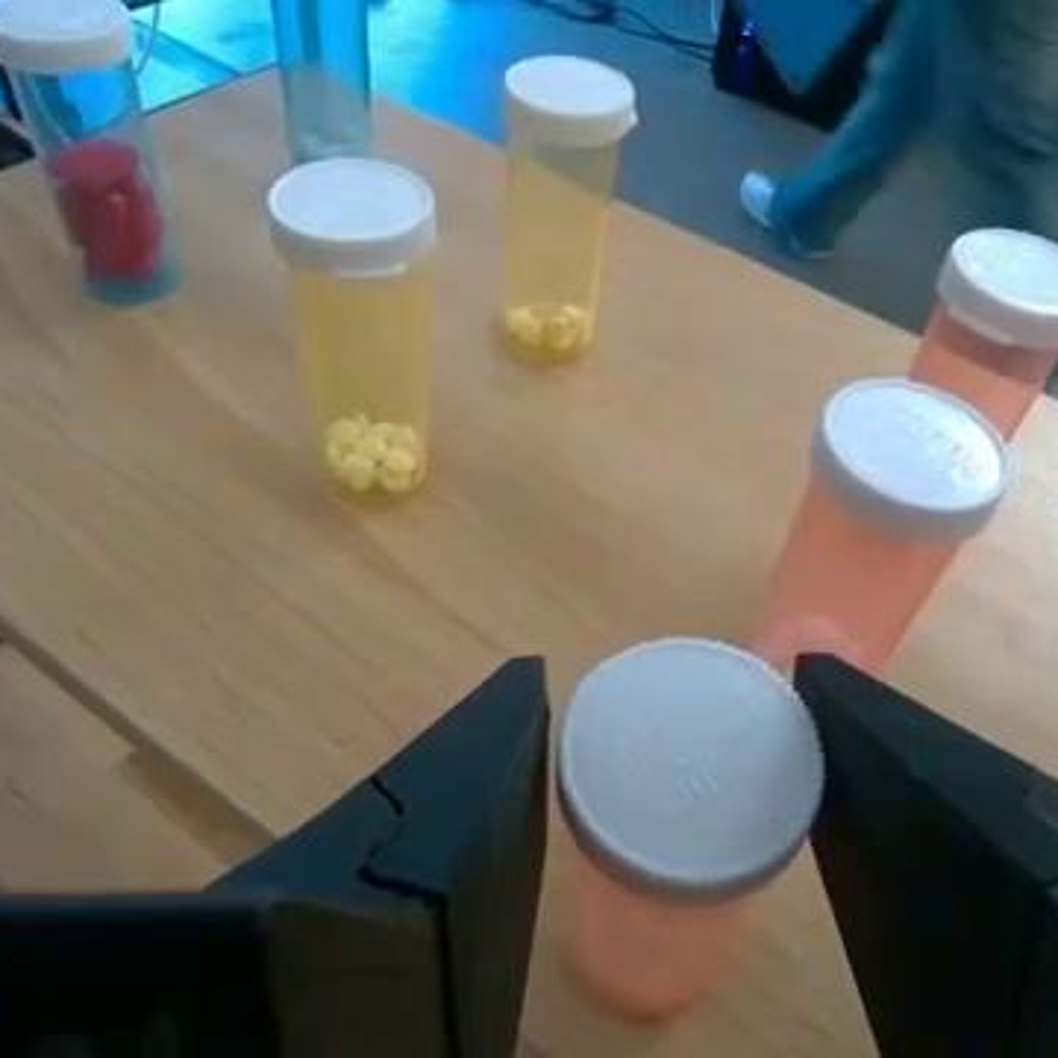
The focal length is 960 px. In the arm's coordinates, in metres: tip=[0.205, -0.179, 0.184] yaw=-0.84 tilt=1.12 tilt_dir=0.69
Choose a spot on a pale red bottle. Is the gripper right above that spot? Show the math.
Pale red bottle: pixel (671, 853)
Spot straight below the gripper: (689, 692)
Offset right in the image ≈ -0.005 m
Offset up in the image ≈ -0.024 m
Image right, in the arm's axes = (cos(yaw), sin(yaw)) = (cos(-0.84), sin(-0.84)) = (0.667, -0.745)
Image up, in the arm's axes = (-sin(yaw), cos(yaw)) = (0.745, 0.667)
Move = offset right × image right + offset up × image up = -0.005 × (0.667, -0.745) + (-0.024) × (0.745, 0.667) = (-0.021, -0.012) m
Target = tip + move = (0.205, -0.179) + (-0.021, -0.012) = (0.184, -0.191) m
Distance to move = √((-0.021)² + (-0.012)²) = 0.024 m
Lined up (within 0.02 m)? 0.024 ≥ 0.02, so no
